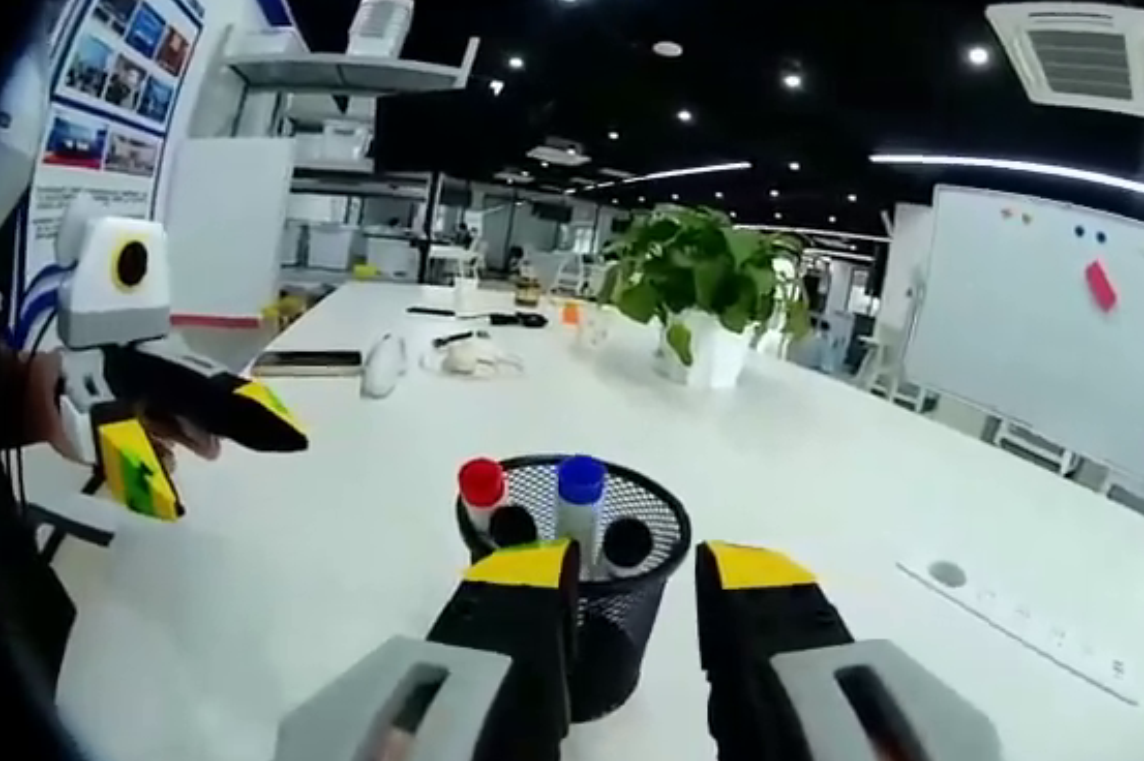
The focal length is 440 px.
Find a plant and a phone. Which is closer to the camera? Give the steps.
Plant: at (681, 259), depth ~ 65.3 cm
Phone: at (272, 362), depth ~ 43.7 cm
Comparison: 43.7 < 65.3
Answer: phone
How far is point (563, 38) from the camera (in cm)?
291.3
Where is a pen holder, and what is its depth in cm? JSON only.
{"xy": [617, 604], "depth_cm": 12.5}
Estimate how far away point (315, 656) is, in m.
0.130
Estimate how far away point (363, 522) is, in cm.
24.3
